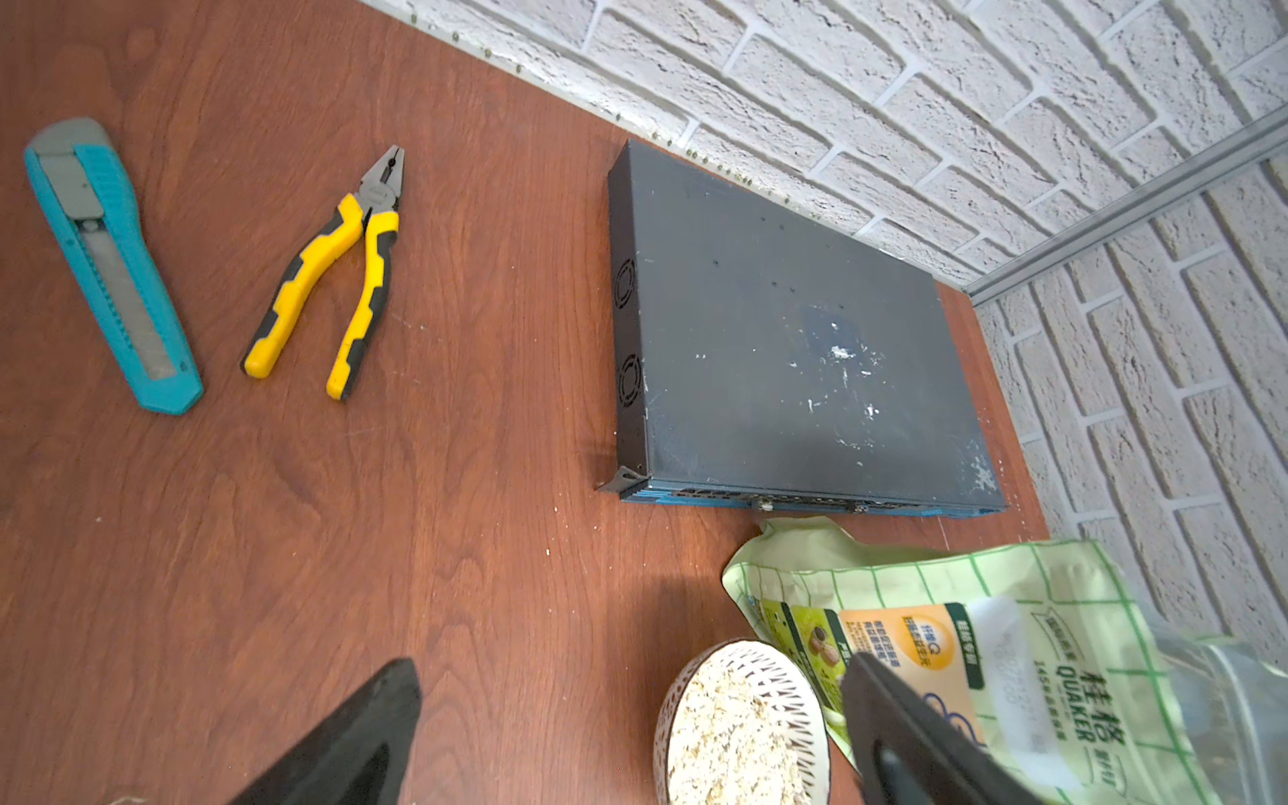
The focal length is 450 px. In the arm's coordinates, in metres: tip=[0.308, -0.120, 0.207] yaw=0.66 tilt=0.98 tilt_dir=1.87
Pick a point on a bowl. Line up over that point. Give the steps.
Bowl: pixel (673, 702)
Spot straight below the gripper: (476, 648)
Gap right in the picture ≈ 0.096 m
Gap up in the picture ≈ -0.025 m
Picture right, in the arm's axes = (cos(yaw), sin(yaw)) = (cos(0.66), sin(0.66)) = (0.790, 0.613)
Picture up, in the arm's axes = (-sin(yaw), cos(yaw)) = (-0.613, 0.790)
Move = gap right · picture right + gap up · picture up = 0.096 · (0.790, 0.613) + (-0.025) · (-0.613, 0.790) = (0.091, 0.039) m
Target = tip + move = (0.308, -0.120) + (0.091, 0.039) = (0.399, -0.081) m
Length of the move = √(0.091² + 0.039²) = 0.099 m
Lined up already (within 0.02 m)? 0.099 ≥ 0.02, so no
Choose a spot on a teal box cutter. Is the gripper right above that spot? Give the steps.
Teal box cutter: pixel (112, 264)
Spot straight below the gripper: (476, 648)
Gap right in the picture ≈ -0.201 m
Gap up in the picture ≈ 0.167 m
Picture right, in the arm's axes = (cos(yaw), sin(yaw)) = (cos(0.66), sin(0.66)) = (0.790, 0.613)
Picture up, in the arm's axes = (-sin(yaw), cos(yaw)) = (-0.613, 0.790)
Move = gap right · picture right + gap up · picture up = -0.201 · (0.790, 0.613) + 0.167 · (-0.613, 0.790) = (-0.261, 0.009) m
Target = tip + move = (0.308, -0.120) + (-0.261, 0.009) = (0.047, -0.111) m
Length of the move = √((-0.261)² + 0.009²) = 0.261 m
Lined up (within 0.02 m)? 0.261 ≥ 0.02, so no
